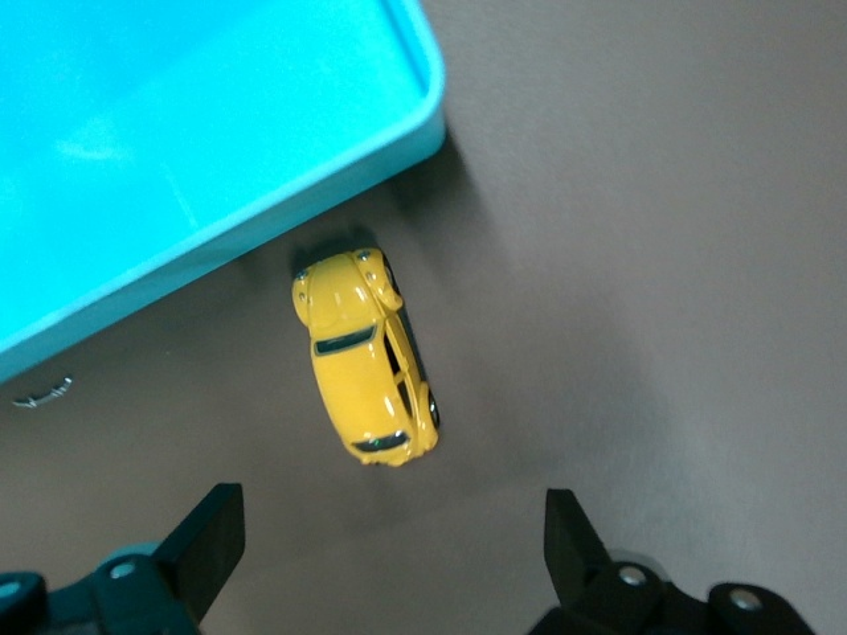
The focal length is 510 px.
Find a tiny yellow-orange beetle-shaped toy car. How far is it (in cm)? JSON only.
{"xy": [364, 355], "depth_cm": 22.8}
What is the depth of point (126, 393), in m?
0.287
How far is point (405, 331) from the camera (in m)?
0.259
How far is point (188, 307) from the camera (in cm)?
27.2
